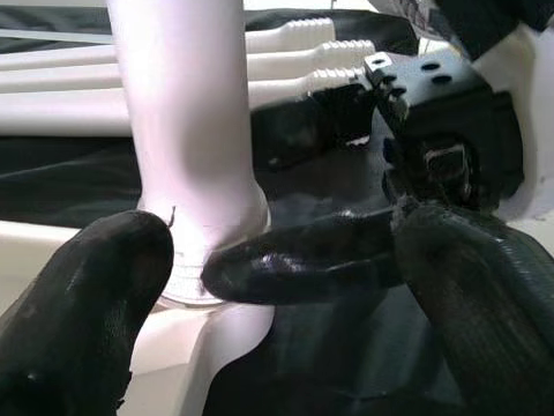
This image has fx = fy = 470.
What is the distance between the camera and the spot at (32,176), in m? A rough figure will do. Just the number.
0.28
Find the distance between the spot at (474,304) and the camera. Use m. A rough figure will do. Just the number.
0.07
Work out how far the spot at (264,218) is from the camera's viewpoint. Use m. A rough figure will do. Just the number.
0.18
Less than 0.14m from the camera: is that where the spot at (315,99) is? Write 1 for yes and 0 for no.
0
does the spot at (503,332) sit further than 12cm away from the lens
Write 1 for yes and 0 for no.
0
